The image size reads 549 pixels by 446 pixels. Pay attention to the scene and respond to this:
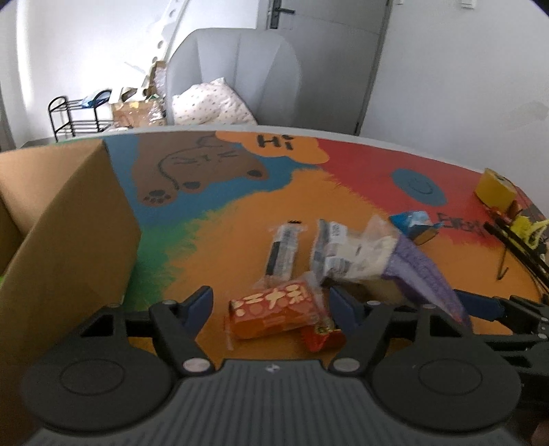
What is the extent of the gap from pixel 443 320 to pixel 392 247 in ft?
0.252

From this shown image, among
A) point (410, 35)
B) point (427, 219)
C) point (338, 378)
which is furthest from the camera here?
point (410, 35)

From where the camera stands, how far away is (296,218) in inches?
9.69

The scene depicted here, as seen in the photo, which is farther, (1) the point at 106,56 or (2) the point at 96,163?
(1) the point at 106,56

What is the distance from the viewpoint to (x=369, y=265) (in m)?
0.149

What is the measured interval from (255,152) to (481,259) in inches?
12.95

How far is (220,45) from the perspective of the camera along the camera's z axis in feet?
2.398

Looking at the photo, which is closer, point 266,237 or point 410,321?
point 410,321

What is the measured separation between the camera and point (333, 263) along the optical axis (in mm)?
173

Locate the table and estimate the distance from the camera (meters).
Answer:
(223, 240), 0.216 meters

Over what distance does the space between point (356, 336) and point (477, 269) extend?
26.0 centimetres

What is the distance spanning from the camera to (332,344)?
15.3 cm

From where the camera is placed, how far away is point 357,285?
0.508 feet

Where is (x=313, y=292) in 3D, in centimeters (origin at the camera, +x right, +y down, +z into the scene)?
(2.7, 4.1, 16.2)

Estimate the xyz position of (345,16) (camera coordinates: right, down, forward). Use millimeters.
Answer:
(503, -1451, 1233)

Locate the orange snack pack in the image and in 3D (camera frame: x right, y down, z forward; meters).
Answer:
[275,310], at (0.002, 0.048, 0.147)

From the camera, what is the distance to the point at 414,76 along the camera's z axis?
42.60 inches

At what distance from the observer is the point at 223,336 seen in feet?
0.515

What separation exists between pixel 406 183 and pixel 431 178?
7.7cm
